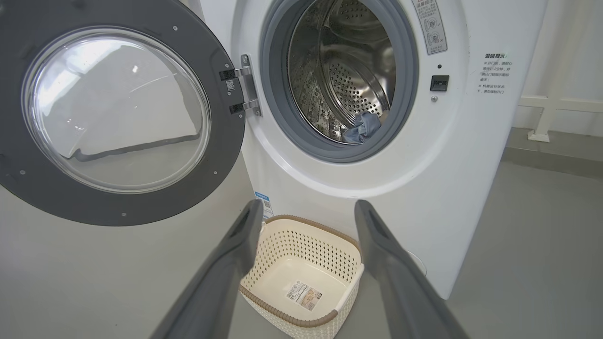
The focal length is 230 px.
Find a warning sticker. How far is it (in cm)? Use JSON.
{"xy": [304, 294], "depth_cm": 53.7}
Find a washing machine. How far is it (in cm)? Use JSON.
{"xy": [356, 92], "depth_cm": 69.4}
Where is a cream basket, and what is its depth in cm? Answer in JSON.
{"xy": [308, 262], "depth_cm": 60.4}
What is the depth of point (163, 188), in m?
0.47
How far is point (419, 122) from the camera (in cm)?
34.9
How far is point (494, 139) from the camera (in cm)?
28.6
